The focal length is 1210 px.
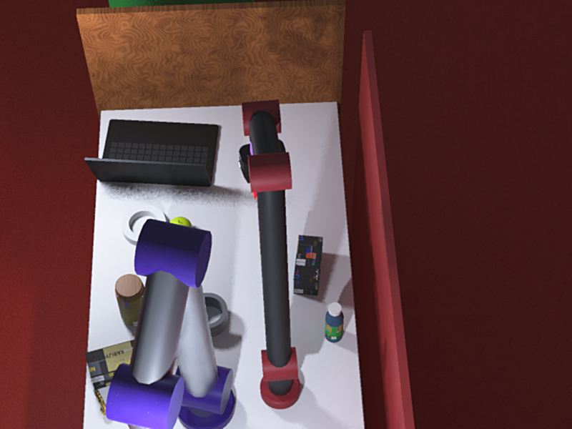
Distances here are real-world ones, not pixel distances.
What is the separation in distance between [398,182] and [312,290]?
1.16m

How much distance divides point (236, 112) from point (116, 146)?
1.125 ft

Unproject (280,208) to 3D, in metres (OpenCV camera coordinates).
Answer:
(-0.010, -0.012, 2.362)

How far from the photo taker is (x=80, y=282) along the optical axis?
3860mm

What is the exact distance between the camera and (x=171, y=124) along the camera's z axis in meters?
3.31

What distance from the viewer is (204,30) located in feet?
10.17

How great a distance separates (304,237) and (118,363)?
561 mm

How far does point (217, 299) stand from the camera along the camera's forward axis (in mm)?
2954

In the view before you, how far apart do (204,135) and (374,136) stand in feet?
1.77

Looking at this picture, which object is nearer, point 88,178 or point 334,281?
point 334,281

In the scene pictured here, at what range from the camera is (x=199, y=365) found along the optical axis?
2557mm

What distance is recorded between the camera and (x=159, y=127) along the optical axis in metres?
3.30

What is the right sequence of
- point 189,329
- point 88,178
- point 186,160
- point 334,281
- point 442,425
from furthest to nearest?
point 88,178
point 442,425
point 186,160
point 334,281
point 189,329

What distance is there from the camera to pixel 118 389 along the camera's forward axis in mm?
2172

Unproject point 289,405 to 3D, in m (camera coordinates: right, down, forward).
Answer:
(0.008, 0.445, 2.828)

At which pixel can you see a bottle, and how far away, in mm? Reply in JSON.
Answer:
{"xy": [334, 323], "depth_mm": 2861}

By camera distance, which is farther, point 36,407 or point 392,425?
point 36,407

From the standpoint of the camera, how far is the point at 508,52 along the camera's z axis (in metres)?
4.39

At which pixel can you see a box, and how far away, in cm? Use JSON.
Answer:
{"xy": [307, 265], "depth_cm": 297.6}
